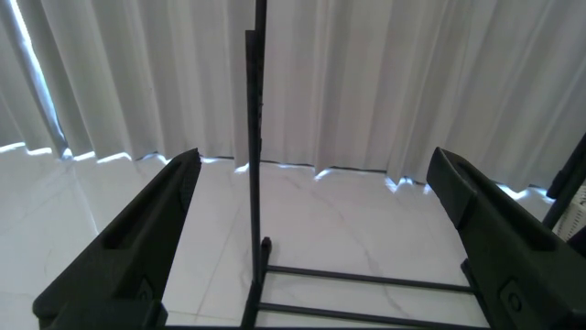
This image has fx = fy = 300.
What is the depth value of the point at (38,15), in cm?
It's 113.2 centimetres away.
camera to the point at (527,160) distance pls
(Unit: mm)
That's 1332 millimetres.
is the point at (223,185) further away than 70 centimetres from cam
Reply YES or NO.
YES
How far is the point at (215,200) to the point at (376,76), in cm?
Close to 84.0 centimetres.
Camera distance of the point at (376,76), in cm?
It's about 123.2 centimetres away.
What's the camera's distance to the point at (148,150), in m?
Roughly 1.472 metres.
